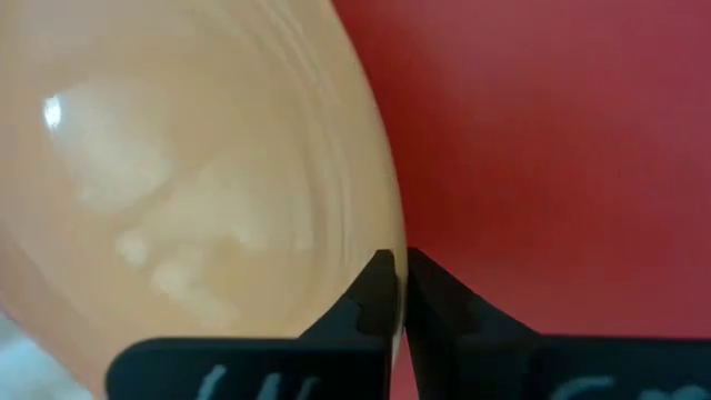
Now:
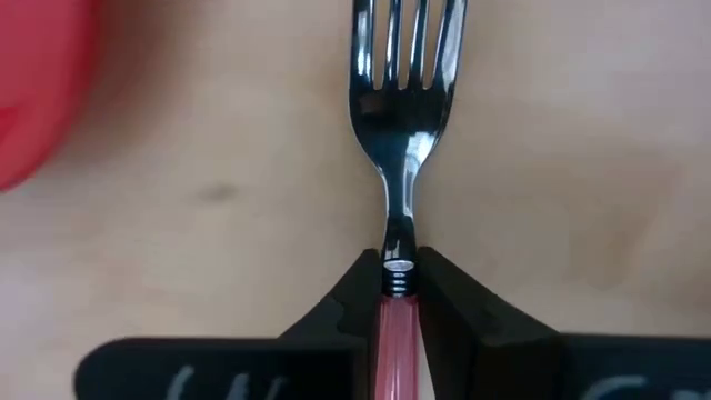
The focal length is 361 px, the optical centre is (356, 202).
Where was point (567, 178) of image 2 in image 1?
out of view
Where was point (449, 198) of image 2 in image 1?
out of view
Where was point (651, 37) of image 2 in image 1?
out of view
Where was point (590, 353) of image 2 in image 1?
on the gripper
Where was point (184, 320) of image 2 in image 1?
out of view
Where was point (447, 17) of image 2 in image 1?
out of view
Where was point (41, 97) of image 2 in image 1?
out of view
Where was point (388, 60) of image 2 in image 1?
out of view
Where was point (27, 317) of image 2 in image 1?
out of view
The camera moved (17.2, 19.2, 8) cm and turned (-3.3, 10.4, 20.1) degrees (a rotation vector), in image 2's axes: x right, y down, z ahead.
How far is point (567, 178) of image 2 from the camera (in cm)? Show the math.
Match in image 1: out of view, so can't triangulate
Depth ≈ 9.6 cm
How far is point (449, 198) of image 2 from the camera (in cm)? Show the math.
Match in image 1: out of view, so can't triangulate
Depth ≈ 10.2 cm
